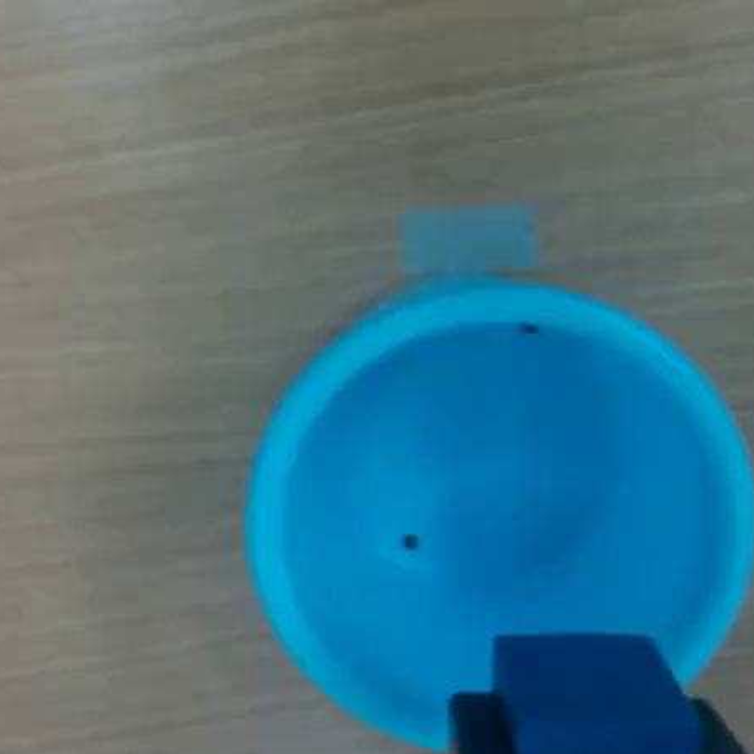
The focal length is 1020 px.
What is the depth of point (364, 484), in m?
0.268
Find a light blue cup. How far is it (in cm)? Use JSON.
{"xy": [499, 459], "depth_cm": 26.7}
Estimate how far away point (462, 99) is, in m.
0.249
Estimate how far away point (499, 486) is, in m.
0.269
